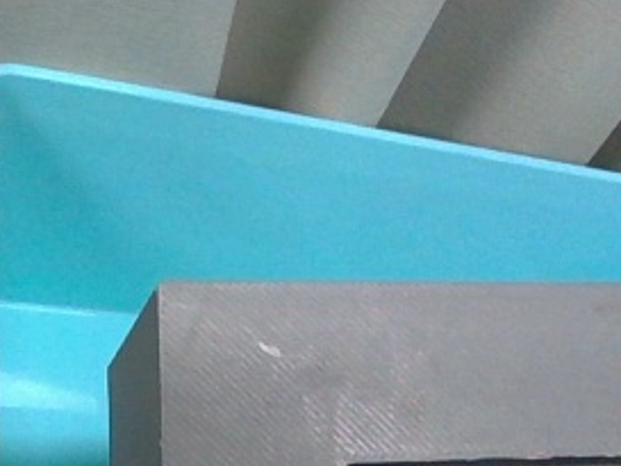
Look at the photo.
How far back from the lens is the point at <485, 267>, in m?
0.390 m.
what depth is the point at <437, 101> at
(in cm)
36.3 cm.
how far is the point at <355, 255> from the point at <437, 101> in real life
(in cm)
6.4 cm.
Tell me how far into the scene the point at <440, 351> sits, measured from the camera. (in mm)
102 mm.
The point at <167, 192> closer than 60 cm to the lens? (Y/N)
Y.
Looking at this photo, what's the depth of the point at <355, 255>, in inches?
14.3 in.
